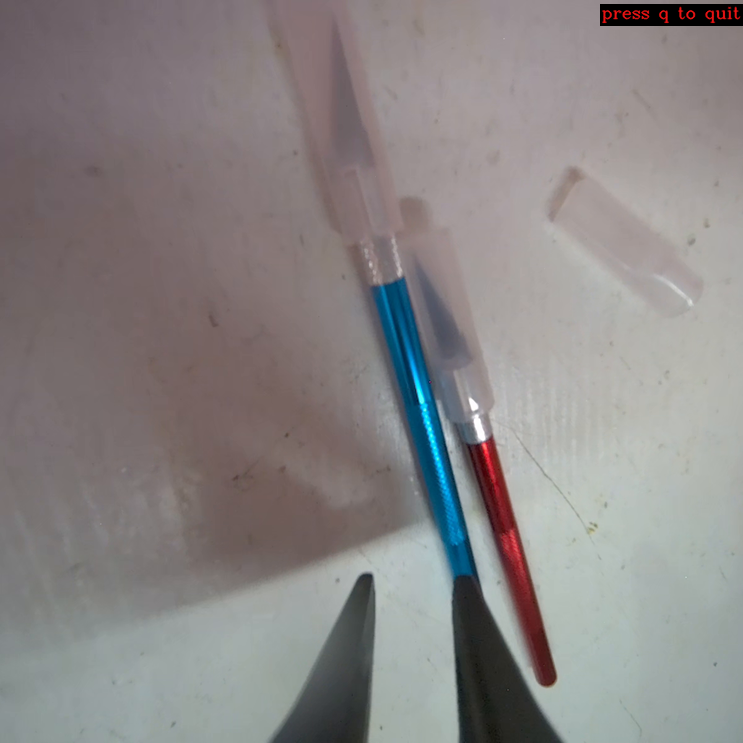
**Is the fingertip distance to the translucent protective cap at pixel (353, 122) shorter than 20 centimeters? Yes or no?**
Yes

